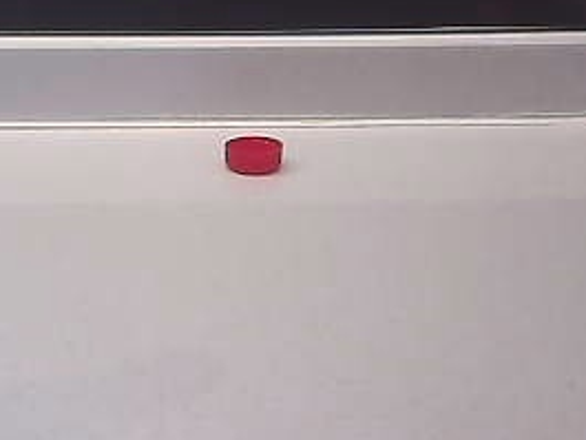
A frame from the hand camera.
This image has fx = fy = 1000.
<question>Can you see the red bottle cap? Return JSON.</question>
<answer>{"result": true}</answer>
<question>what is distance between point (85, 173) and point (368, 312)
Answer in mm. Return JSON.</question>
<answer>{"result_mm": 214}</answer>
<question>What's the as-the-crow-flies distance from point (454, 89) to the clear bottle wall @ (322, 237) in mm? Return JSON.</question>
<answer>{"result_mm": null}</answer>
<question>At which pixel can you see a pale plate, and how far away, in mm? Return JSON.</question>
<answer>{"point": null, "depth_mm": null}</answer>
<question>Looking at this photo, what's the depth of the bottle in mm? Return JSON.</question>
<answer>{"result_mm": null}</answer>
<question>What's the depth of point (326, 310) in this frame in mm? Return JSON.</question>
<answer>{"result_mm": 418}</answer>
